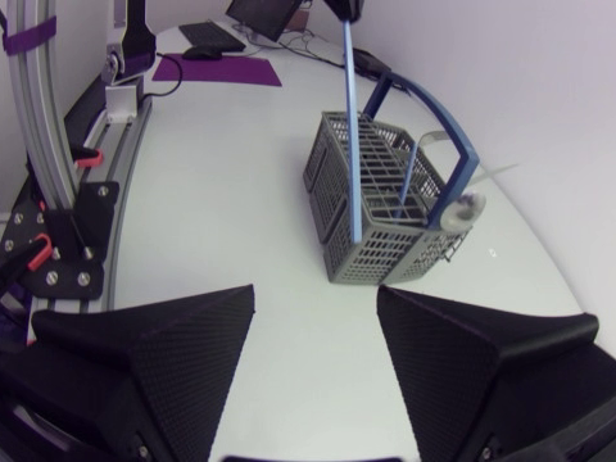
**How far into the scene is the point at [227, 448], counting from the camera (millimeters)? A rough figure will do.**
200mm

**Measure how far the point at [205, 31] and the point at [227, 448] are from each other. In millimeters, please. A rough figure will do.**
1258mm

**Depth to the point at [220, 313], please. In millimeters, please. A rough figure will do.**
87mm

**How far away does the point at [105, 108] sit from the point where this was shot (millimeters)? A rough figure will do.**
402mm

